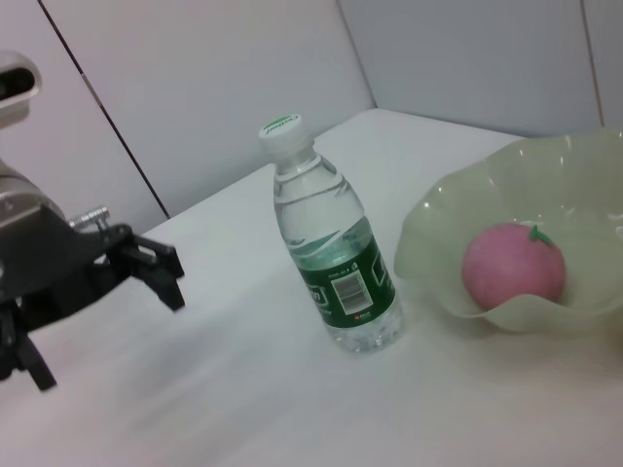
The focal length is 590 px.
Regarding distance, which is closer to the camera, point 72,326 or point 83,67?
point 72,326

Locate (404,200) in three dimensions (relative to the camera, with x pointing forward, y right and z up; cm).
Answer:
(60.9, 8.9, 3.5)

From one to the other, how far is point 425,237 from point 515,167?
3.96 inches

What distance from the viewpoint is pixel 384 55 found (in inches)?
31.08

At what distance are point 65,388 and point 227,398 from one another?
0.192 m

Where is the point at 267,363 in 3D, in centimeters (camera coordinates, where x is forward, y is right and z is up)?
(46.8, -4.0, -10.2)

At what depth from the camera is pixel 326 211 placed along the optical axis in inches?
15.05

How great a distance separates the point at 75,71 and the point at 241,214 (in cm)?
27.8

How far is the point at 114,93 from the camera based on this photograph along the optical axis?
775 millimetres

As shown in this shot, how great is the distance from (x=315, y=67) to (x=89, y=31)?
30.0cm

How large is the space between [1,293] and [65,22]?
52.9 cm

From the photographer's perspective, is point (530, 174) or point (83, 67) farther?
point (83, 67)

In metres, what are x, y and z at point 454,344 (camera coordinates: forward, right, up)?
(0.408, 0.094, -0.076)

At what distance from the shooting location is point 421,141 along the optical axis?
72.0 cm

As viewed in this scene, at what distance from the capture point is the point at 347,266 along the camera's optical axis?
39.3 centimetres

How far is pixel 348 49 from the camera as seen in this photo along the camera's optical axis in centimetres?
84.9

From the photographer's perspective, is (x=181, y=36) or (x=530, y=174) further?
(x=181, y=36)

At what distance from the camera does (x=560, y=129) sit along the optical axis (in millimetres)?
580

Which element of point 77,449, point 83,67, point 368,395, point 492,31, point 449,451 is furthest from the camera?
point 83,67

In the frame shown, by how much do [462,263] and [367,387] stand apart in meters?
0.108

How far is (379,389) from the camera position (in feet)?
1.307

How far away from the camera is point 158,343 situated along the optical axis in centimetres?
55.4

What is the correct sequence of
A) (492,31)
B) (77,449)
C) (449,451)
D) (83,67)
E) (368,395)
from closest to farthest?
1. (449,451)
2. (368,395)
3. (77,449)
4. (492,31)
5. (83,67)
